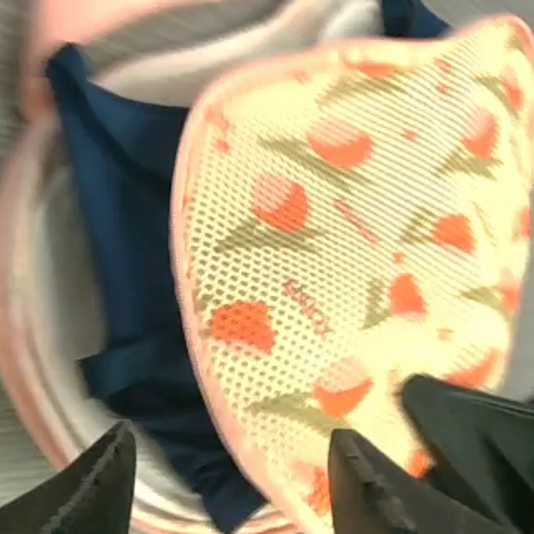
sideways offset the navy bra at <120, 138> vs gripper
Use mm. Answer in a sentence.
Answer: Relative to the jaws, the side-to-side position of the navy bra at <120, 138> is 37 mm left.
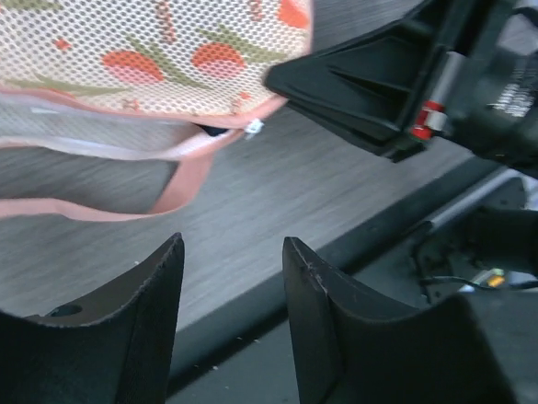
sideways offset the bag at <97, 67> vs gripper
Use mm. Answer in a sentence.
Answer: Relative to the jaws, the side-to-side position of the bag at <97, 67> is 70 mm left.
